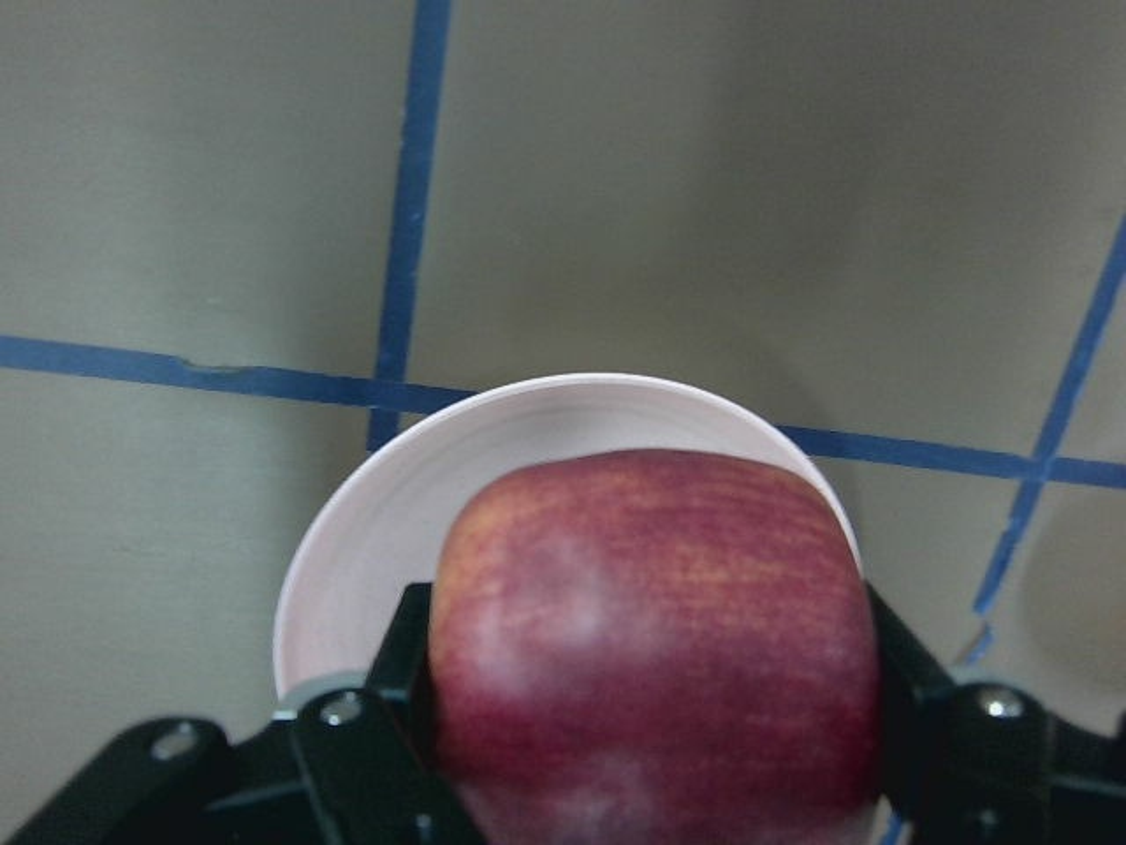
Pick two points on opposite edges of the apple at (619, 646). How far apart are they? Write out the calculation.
Real size ≈ 6.7 cm
Opposite edges: (428, 646), (875, 646)
Apparent size = 875 - 428 = 447 px
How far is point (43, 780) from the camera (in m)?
0.30
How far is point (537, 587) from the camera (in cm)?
11.8
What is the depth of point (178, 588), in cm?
28.1
